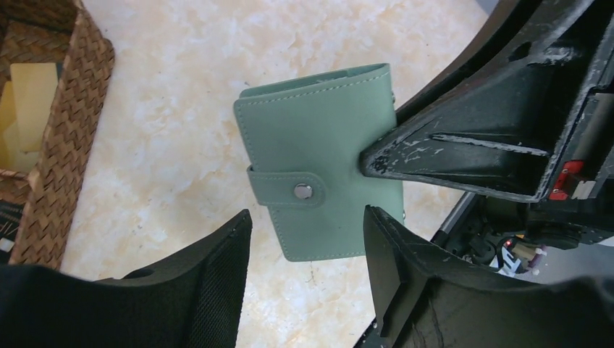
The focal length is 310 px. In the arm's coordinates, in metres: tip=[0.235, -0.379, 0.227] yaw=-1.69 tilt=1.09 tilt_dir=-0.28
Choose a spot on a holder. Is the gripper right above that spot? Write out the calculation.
Holder: at (319, 160)
Where the gripper would land: (298, 217)
Offset right in the picture: about 0.005 m
Offset up in the picture: about 0.028 m
Picture right, in the arm's axes = (cos(yaw), sin(yaw)) = (cos(-1.69), sin(-1.69)) = (-0.119, -0.993)
Picture up, in the arm's axes = (-sin(yaw), cos(yaw)) = (0.993, -0.119)
Move = offset right * picture right + offset up * picture up = 0.005 * (-0.119, -0.993) + 0.028 * (0.993, -0.119) = (0.027, -0.008) m
New position = tip + move = (0.235, -0.379) + (0.027, -0.008) = (0.262, -0.387) m
Length of the move = sqrt(0.027^2 + (-0.008)^2) = 0.028 m
Lined up (within 0.02 m)? 0.028 >= 0.02, so no
